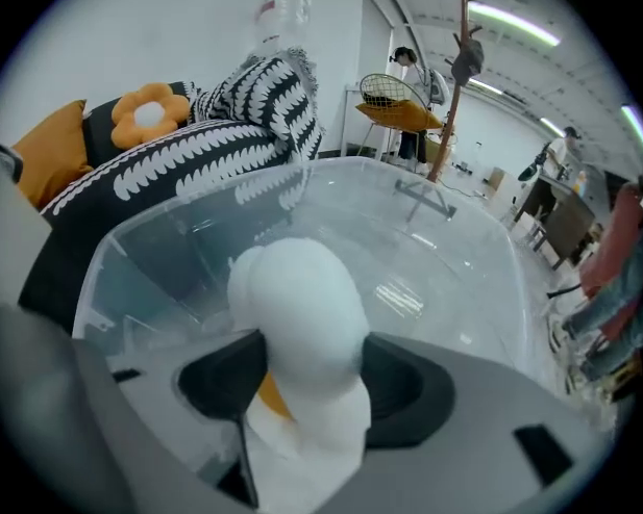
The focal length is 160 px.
Compute the depth of pixel (334, 108) in camera coordinates. (in centimeters) Number only.
Answer:
118
Estimate the real-world distance between pixel (355, 142) and pixel (334, 108). (in centimeters) Number only.
Answer:
40
Would you say pixel (339, 128) lies more than 77cm from where the camera is?
Answer:
Yep
